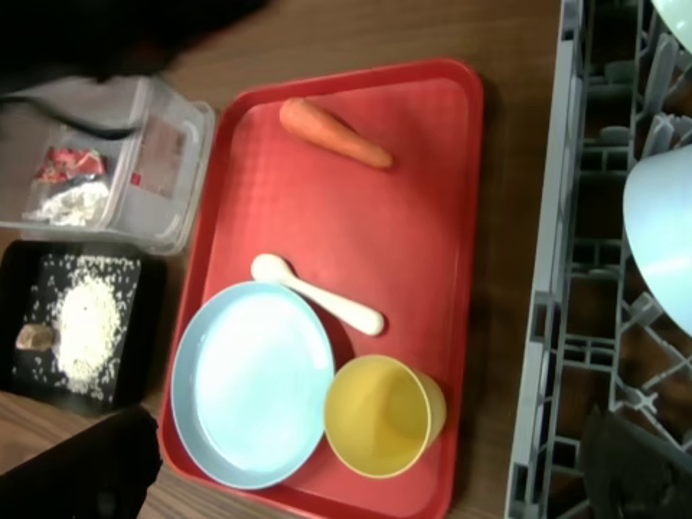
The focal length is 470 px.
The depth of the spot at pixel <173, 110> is 50.9 cm.
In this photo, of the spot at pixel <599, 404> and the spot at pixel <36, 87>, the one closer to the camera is the spot at pixel <36, 87>.
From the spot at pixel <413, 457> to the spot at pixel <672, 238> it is 20.5 cm.
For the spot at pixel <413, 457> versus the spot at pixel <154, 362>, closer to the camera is the spot at pixel <413, 457>.
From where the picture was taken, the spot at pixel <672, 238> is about 21.9 cm away.
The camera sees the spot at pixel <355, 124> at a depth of 46.5 cm.
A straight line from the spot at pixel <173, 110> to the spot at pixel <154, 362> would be 27.4 cm long.
